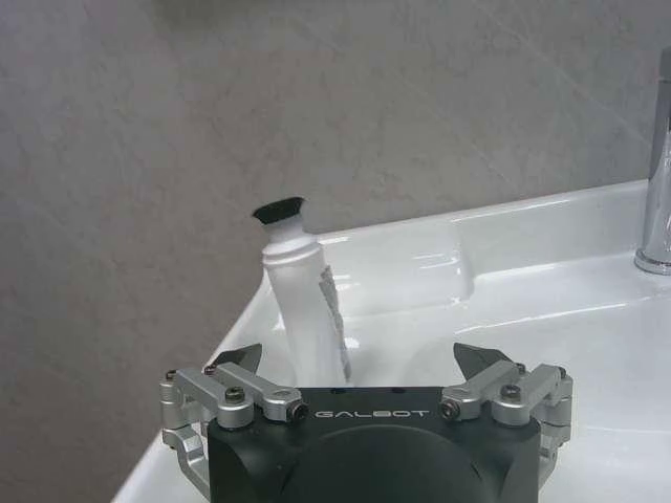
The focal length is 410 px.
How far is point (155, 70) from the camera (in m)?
0.427
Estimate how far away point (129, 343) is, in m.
0.549
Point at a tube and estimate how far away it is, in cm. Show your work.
Pixel: (305, 304)
Edges: (276, 301), (334, 286)
Span in pixels = sqrt((334 - 276)^2 + (301 - 286)^2) = 60 px
True span ≈ 3.8 cm
Distance from the camera = focal length * true span / span in pixels = 410 * 3.8 / 60 = 26.0 cm
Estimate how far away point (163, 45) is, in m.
0.418
